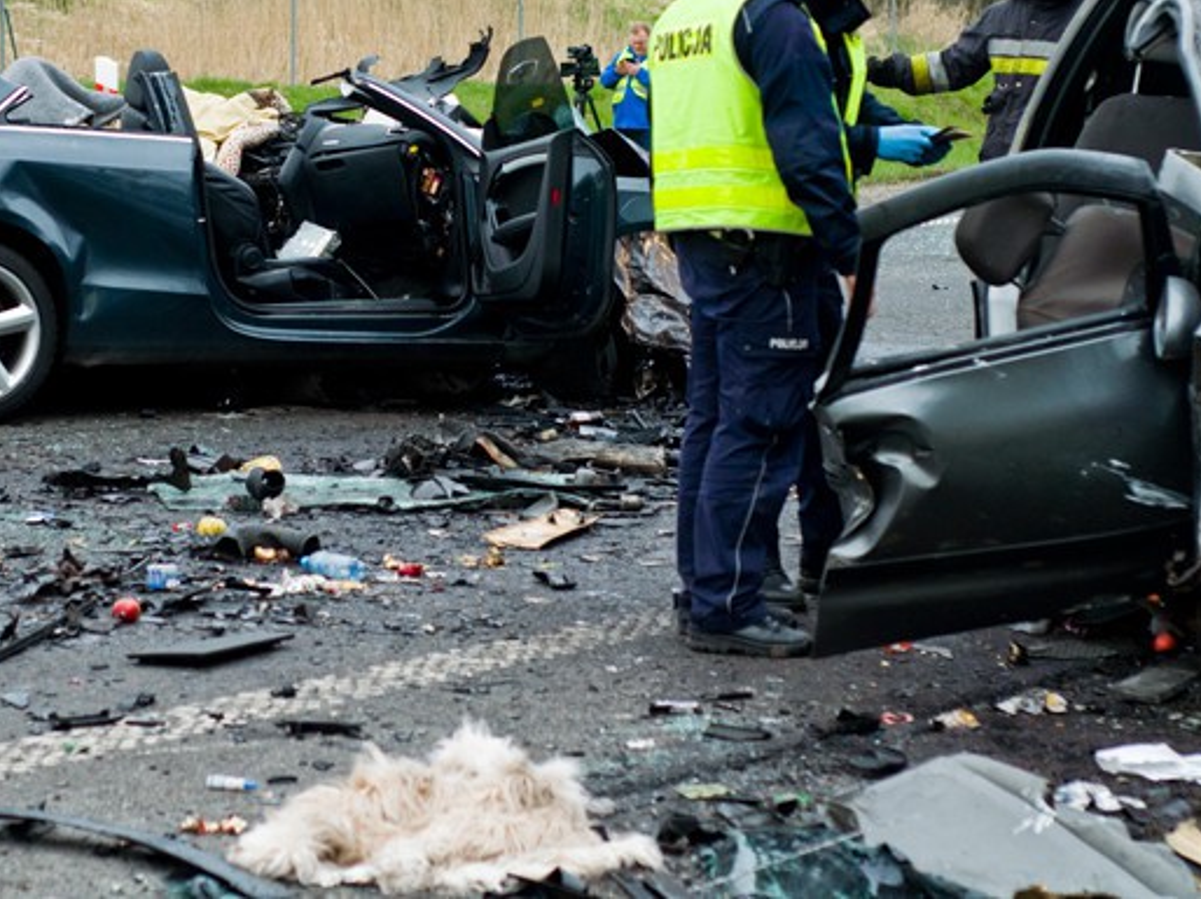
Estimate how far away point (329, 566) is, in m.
6.184
